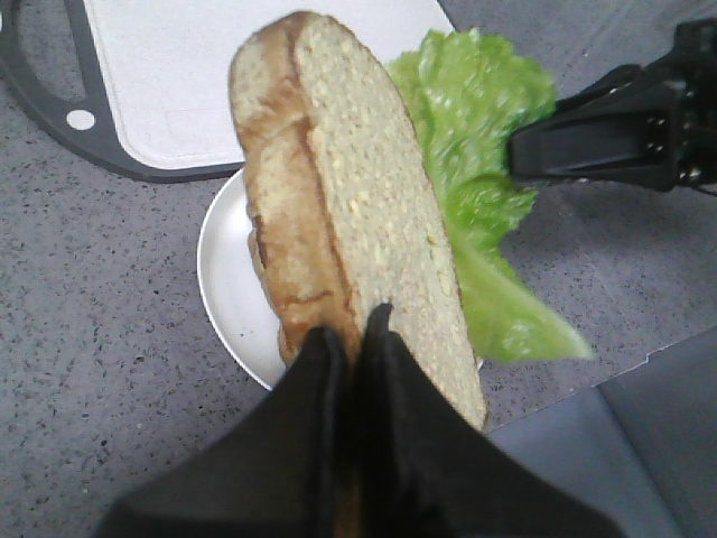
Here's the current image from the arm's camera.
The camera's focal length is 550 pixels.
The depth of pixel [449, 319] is 7.1 in.
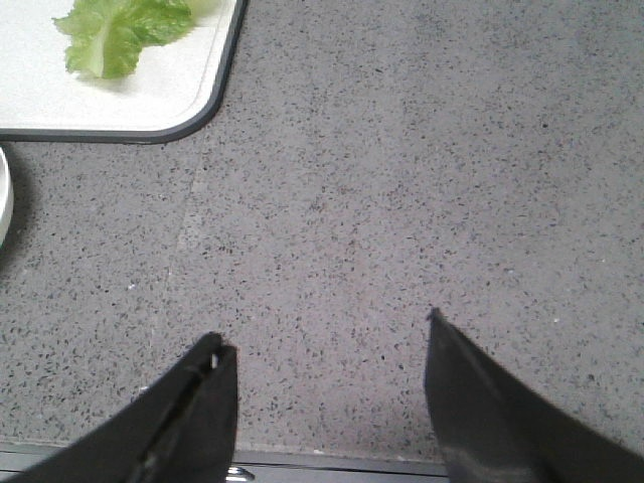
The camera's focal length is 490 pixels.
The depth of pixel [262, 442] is 9.6 in.
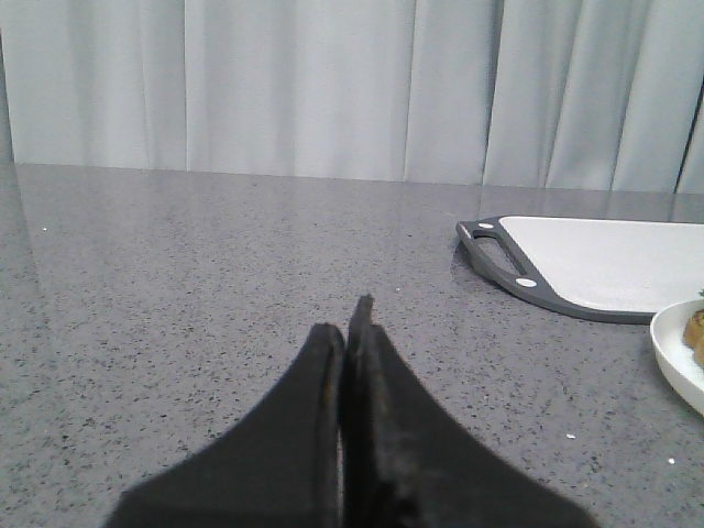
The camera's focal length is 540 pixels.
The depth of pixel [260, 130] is 30.3 in.
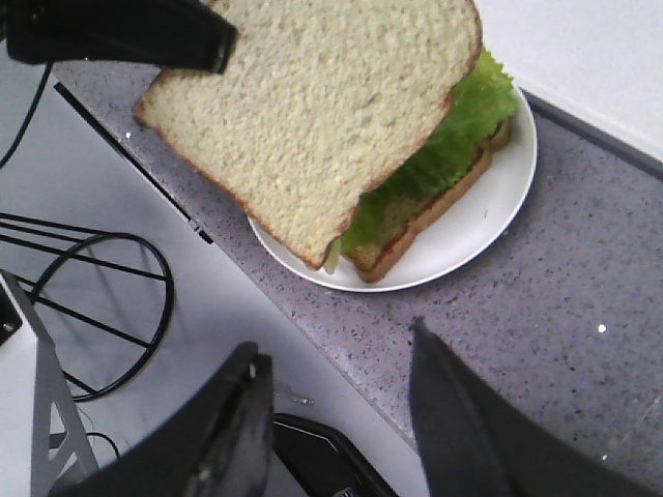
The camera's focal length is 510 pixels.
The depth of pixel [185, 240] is 56.8 in.
